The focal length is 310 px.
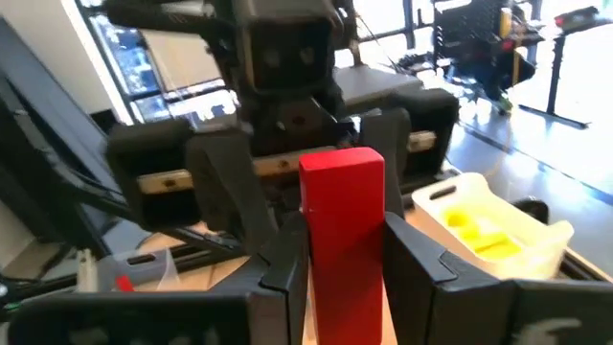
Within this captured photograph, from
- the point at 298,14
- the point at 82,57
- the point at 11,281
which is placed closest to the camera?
the point at 298,14

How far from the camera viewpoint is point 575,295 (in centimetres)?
3.5

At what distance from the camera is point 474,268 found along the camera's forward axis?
2.61 inches

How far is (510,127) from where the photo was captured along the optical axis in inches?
117.51

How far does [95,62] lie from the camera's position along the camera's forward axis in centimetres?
272.6

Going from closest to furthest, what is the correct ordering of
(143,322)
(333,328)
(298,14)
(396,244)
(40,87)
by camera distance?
(143,322)
(396,244)
(333,328)
(298,14)
(40,87)

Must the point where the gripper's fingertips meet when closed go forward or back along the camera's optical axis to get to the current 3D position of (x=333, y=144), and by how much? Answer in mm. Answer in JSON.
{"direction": "forward", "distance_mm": 72}

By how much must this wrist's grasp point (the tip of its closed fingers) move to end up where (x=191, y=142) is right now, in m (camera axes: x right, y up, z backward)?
(-0.065, 0.032, -0.029)

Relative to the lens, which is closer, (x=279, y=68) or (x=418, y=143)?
(x=279, y=68)

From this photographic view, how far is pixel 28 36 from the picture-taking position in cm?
252.6

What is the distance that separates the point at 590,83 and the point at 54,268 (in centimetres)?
489.0

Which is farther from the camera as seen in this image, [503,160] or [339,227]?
[503,160]

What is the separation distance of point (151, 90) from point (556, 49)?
391.0 cm

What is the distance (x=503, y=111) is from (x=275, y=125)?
374.4 cm

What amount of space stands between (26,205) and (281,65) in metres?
3.292

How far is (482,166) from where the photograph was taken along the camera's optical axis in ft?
8.154

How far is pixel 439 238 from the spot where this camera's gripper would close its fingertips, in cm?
43.8

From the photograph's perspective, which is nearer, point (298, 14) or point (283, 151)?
point (298, 14)

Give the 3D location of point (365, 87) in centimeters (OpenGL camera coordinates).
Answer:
(17.8, 28.9, -104.9)

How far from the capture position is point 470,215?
0.557 meters

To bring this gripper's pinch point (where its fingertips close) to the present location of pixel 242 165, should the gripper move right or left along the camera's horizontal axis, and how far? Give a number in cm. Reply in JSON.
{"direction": "left", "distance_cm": 4.2}

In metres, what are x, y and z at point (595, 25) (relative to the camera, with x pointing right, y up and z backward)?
(2.106, 1.103, -2.298)

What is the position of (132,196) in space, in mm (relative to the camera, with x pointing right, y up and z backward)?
(-89, -12, -152)

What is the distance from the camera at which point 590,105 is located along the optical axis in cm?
286.7

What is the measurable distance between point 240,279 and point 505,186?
8.280 feet

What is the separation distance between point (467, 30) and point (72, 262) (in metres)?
3.468

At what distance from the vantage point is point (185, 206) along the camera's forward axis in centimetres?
17.4
